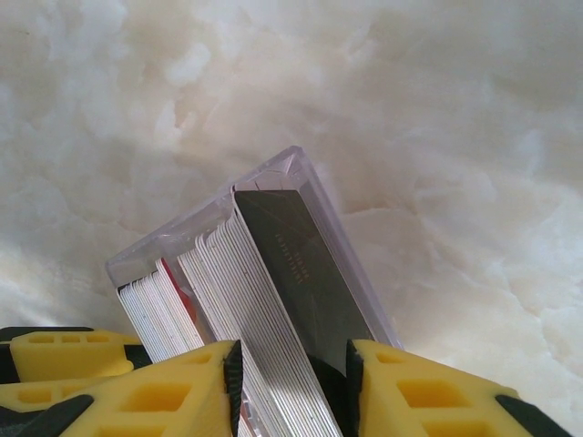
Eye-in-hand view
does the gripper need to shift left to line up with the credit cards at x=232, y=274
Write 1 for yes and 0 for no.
1

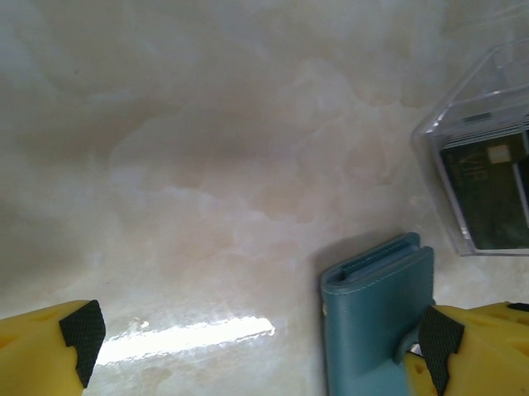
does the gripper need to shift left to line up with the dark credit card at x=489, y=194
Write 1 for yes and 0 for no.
0

